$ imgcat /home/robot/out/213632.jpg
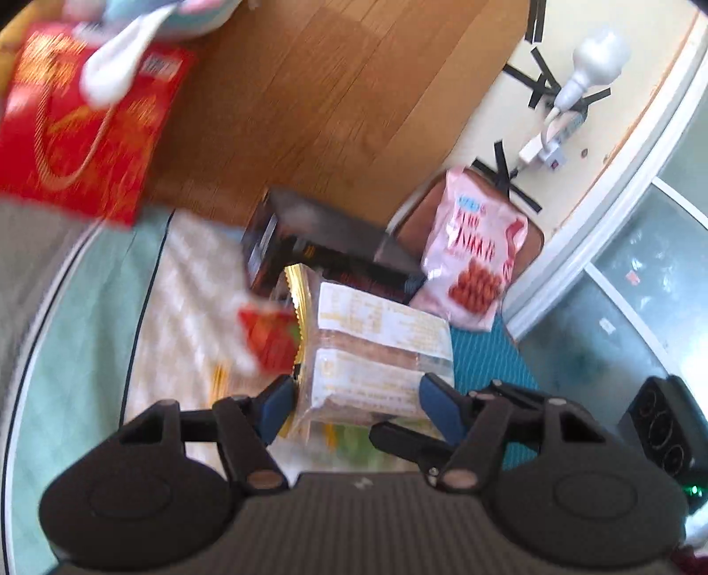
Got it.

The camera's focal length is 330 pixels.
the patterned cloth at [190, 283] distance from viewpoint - 28.3 cm.
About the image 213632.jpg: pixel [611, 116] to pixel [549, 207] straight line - 28.1 cm.
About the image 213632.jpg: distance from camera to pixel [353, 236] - 38.1 cm.
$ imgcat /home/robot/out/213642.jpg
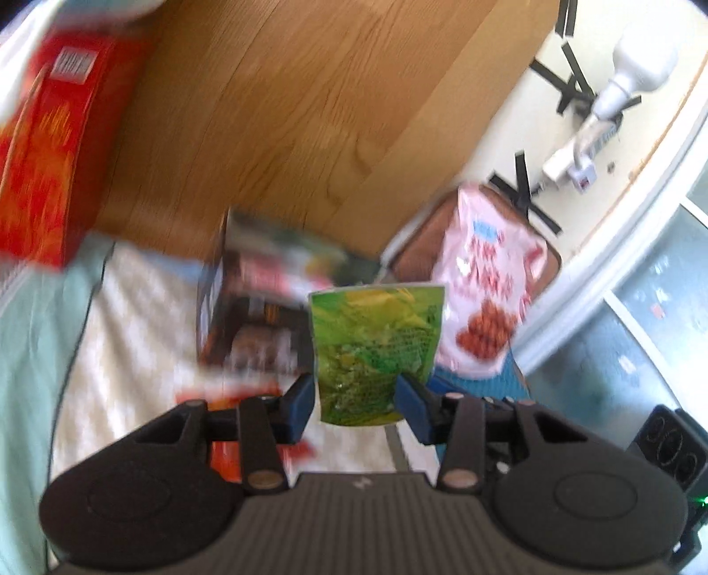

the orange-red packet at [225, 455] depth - 18.7 cm.
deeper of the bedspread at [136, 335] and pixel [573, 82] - Pixel [573, 82].
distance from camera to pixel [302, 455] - 22.6 cm.
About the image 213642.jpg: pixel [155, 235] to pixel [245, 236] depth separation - 4.4 cm.
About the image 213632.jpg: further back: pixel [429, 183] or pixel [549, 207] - Pixel [549, 207].
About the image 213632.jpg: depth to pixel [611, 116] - 47.8 cm.
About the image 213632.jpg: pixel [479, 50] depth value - 34.1 cm.
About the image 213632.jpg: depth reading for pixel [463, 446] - 7.1 cm.
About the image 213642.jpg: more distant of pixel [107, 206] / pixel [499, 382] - Pixel [499, 382].
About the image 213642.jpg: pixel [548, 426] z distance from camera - 8.1 cm.
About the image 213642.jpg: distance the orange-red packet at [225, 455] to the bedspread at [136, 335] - 11.5 cm.
